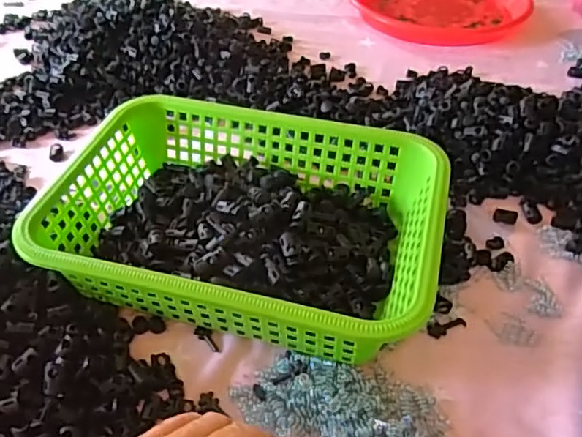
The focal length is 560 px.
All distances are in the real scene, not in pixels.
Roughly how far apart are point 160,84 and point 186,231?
272 mm

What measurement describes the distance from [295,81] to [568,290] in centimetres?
35.5

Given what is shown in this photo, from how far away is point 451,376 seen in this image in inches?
16.29

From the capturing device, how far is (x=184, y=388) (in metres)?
0.394

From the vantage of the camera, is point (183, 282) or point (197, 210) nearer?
point (183, 282)

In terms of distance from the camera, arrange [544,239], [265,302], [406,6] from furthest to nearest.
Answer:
[406,6] > [544,239] > [265,302]

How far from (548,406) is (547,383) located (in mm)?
19

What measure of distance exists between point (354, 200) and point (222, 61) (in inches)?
10.45

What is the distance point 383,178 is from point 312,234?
0.096 meters

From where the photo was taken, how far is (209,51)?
2.179ft

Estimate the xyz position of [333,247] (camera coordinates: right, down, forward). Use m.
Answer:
(0.032, 0.023, 0.451)

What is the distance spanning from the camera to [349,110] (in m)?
0.608

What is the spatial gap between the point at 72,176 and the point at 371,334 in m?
0.266

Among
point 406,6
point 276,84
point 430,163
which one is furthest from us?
point 406,6

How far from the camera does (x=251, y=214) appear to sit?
450 mm

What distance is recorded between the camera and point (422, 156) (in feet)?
1.562

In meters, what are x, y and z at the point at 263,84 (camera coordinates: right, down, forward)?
(-0.032, -0.151, 0.640)

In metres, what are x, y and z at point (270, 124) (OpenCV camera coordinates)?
(-0.020, -0.085, 0.512)

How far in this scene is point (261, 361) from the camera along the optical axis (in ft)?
1.348

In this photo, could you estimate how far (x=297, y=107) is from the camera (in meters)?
0.620

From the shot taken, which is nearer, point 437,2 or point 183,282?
point 183,282

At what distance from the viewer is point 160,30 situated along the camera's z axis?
2.244ft

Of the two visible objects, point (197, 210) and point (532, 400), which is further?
point (197, 210)
